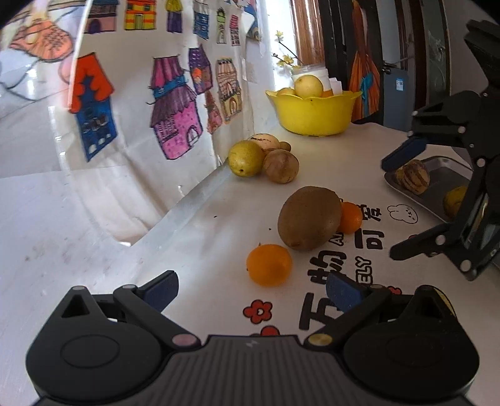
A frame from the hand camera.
the yellow fruit located at (245,157) vs the striped fruit located at (412,175) closest: the striped fruit
the yellow fruit located at (245,157) breadth: 2.0 inches
estimated depth of the metal tray located at (448,174): 11.3 inches
